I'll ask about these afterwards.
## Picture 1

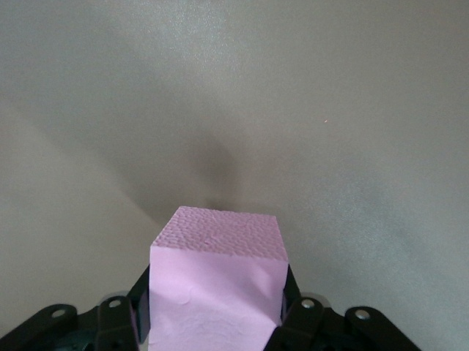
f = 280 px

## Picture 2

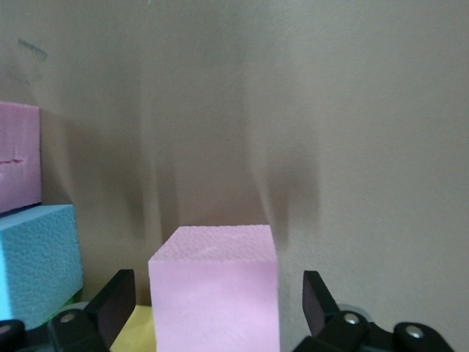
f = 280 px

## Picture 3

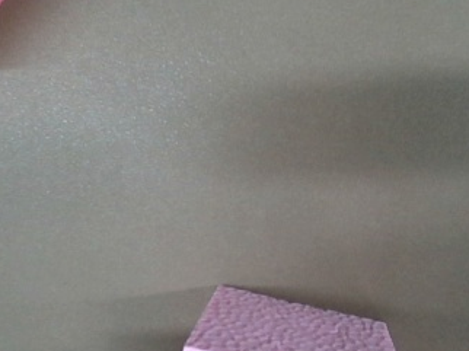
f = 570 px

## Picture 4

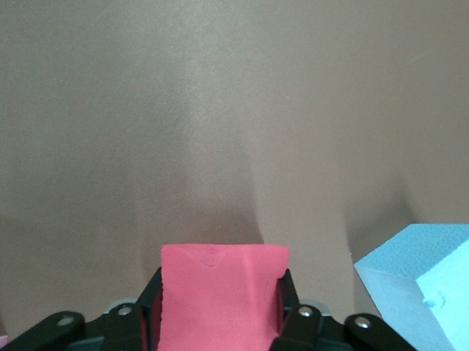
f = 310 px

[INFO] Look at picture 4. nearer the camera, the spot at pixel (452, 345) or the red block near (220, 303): The red block near (220, 303).
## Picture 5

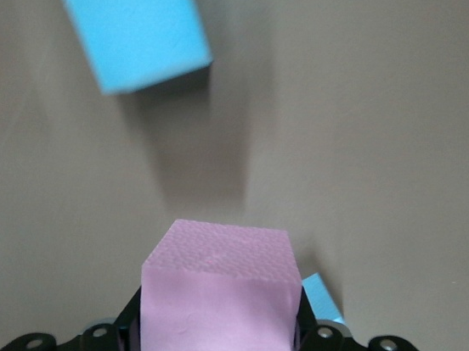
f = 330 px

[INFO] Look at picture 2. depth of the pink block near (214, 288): 5.2 in.
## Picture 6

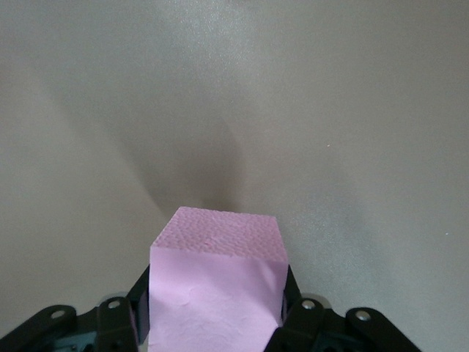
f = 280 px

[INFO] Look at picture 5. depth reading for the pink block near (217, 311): 4.8 in.
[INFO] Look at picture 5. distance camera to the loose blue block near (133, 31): 6.9 in.
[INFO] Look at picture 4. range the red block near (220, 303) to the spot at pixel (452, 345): 5.0 in.
